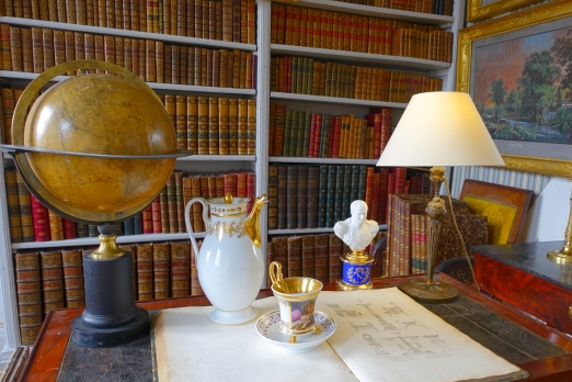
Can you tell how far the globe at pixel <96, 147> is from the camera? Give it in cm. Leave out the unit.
95.8
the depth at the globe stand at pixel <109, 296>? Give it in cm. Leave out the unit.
106.5
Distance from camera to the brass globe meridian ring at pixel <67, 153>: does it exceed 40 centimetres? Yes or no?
Yes.
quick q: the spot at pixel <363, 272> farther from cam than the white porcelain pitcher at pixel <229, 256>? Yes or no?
Yes.
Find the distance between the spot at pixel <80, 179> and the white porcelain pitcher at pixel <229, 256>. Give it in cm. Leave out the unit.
30.1
